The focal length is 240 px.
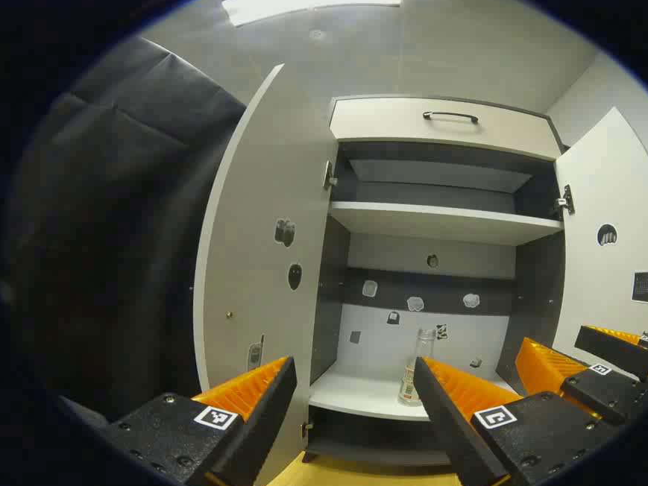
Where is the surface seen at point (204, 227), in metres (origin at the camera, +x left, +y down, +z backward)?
(0.098, -0.015, -0.177)

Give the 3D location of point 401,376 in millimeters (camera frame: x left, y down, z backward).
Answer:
(-191, 393, -505)

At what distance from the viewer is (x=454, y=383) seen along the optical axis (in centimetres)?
9.3

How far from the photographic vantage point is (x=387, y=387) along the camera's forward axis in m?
0.442

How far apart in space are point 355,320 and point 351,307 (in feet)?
0.141

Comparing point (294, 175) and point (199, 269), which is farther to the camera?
point (294, 175)

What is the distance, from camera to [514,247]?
1.636 ft

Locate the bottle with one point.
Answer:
(409, 389)

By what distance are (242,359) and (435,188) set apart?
64.0 cm

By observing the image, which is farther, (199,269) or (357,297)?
(357,297)

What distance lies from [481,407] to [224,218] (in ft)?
0.734

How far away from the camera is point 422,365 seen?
126 mm

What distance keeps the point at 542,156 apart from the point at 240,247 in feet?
1.818

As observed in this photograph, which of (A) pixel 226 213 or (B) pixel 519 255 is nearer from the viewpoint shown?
(A) pixel 226 213

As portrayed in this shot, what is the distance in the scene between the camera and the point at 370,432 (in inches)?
16.45

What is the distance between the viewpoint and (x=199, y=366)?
0.155 meters

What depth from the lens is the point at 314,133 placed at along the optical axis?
340 millimetres

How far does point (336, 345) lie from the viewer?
592 millimetres
